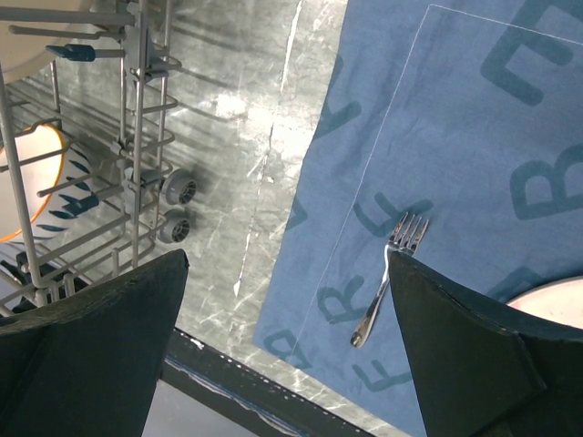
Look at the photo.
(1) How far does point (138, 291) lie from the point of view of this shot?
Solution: 108 millimeters.
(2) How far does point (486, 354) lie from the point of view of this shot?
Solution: 71 millimeters.
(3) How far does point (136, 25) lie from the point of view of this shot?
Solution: 213 millimeters.
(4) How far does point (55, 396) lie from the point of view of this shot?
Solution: 72 millimeters.
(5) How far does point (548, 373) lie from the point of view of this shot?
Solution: 54 millimeters.
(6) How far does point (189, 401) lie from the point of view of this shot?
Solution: 523 millimeters.
